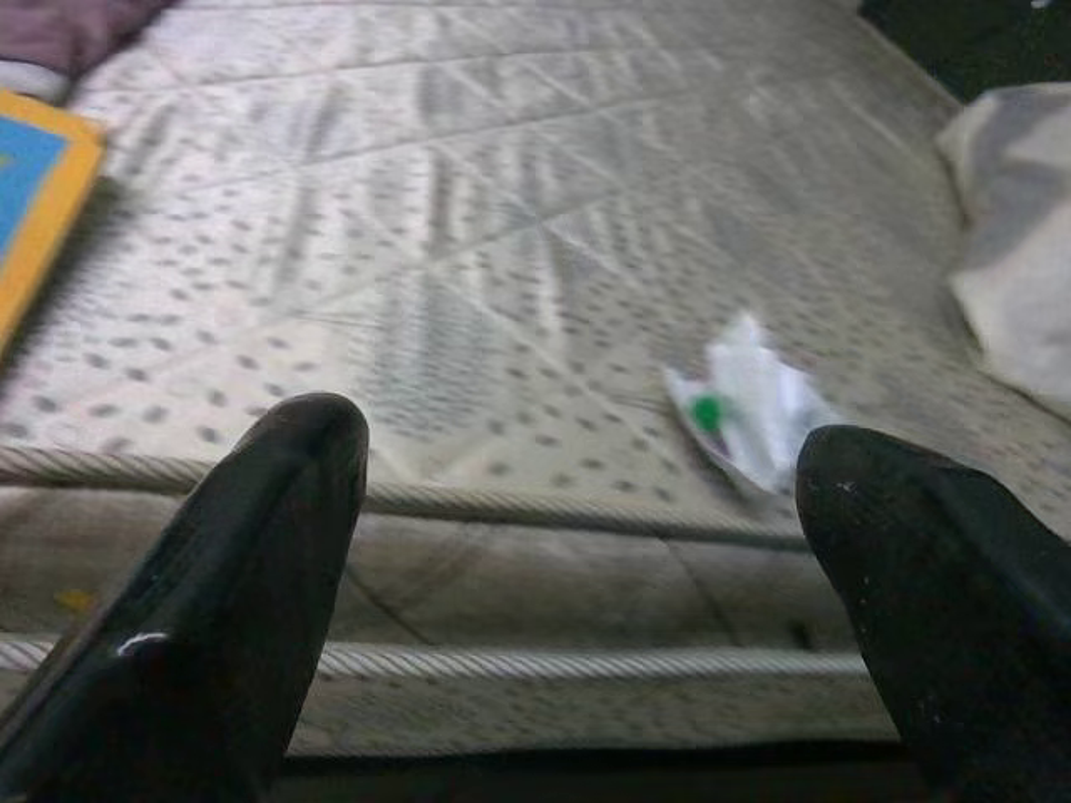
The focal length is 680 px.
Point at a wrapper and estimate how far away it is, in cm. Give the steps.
Pixel: (745, 410)
Opposite edges: (703, 454), (795, 368)
Size in the image = √((795 − 703)² + (454 − 368)²) = 126 px
Actual size ≈ 5.8 cm
Depth = focal length × actual size ÷ size in the image = 680 × 5.8 ÷ 126 = 31.3 cm
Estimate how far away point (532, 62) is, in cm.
62.3
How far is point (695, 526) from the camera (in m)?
0.299
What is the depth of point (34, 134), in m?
0.291
